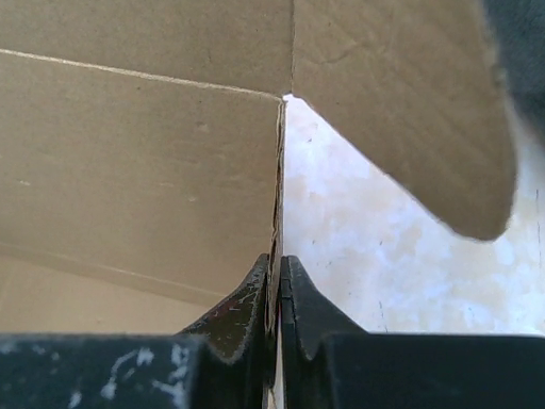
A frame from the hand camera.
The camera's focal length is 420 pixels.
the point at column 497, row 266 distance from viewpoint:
315 millimetres
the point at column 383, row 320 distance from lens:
307 millimetres
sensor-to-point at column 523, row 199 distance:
331 millimetres
